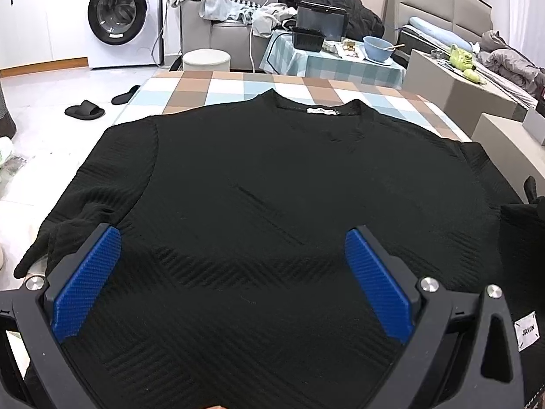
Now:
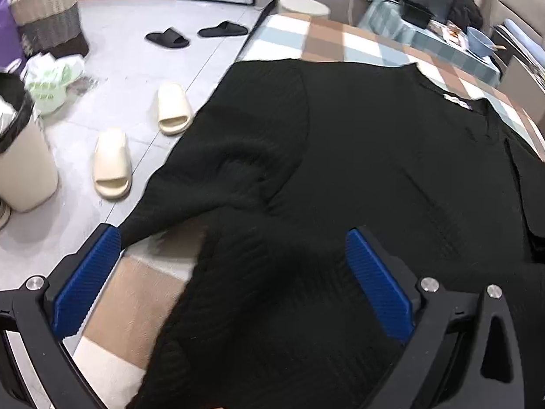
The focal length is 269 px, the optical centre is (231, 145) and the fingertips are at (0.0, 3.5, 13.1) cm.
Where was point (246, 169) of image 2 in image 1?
[97, 205]
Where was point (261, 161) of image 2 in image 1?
[110, 199]
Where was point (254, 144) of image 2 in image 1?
[108, 187]
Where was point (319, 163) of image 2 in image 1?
[164, 193]
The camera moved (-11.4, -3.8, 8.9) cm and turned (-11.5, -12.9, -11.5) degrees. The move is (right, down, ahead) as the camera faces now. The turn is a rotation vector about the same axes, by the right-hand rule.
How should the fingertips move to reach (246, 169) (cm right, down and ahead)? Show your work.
Match in image 1: (97, 205)
Lens distortion: too large to triangulate
Estimated depth ≈ 26.1 cm
Right of the camera = (x − centre x) × depth ÷ focal length = (246 − 231) × 26.1 ÷ 269 = 1.5 cm
Down from the camera = (y − centre y) × depth ÷ focal length = (169 − 145) × 26.1 ÷ 269 = 2.3 cm
From the fingertips = (right, down, depth) − fingertips = (1.5, 2.3, 26.1) − (0.0, 3.5, 13.1) = (1.5, -1.2, 13.0) cm
If I closed now, would that point be between the fingertips? no
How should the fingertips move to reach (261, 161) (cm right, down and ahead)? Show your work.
Match in image 1: (110, 199)
Lens distortion: too large to triangulate
Estimated depth ≈ 27.2 cm
Right of the camera = (x − centre x) × depth ÷ focal length = (261 − 231) × 27.2 ÷ 269 = 3.0 cm
Down from the camera = (y − centre y) × depth ÷ focal length = (161 − 145) × 27.2 ÷ 269 = 1.6 cm
From the fingertips = (right, down, depth) − fingertips = (3.0, 1.6, 27.2) − (0.0, 3.5, 13.1) = (3.0, -1.9, 14.1) cm
If I closed now, would that point be between the fingertips? no
